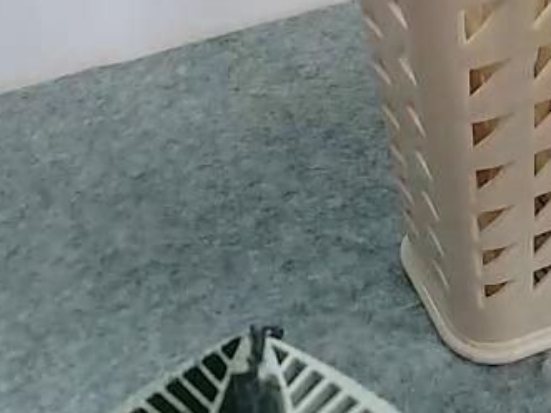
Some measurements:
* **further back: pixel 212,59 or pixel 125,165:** Pixel 212,59.
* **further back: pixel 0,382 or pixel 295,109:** Pixel 295,109.
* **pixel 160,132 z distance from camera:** 40.3 centimetres.
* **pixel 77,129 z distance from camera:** 42.6 centimetres.
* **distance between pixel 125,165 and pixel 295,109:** 9.2 centimetres.
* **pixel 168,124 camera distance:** 40.6 centimetres.
